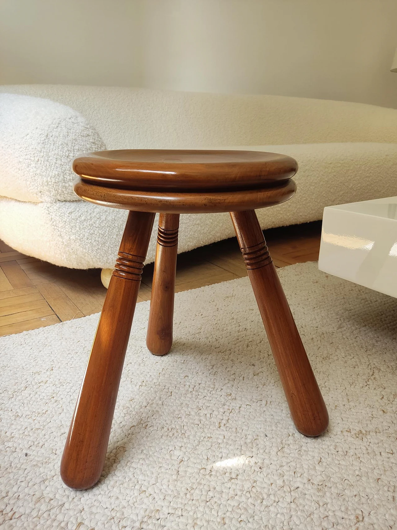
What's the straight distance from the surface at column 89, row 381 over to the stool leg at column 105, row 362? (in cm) 3.1 centimetres.
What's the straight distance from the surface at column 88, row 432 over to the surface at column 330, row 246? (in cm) 54.5 centimetres.
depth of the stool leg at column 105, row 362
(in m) 0.744 metres.
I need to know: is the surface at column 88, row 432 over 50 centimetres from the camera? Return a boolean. True
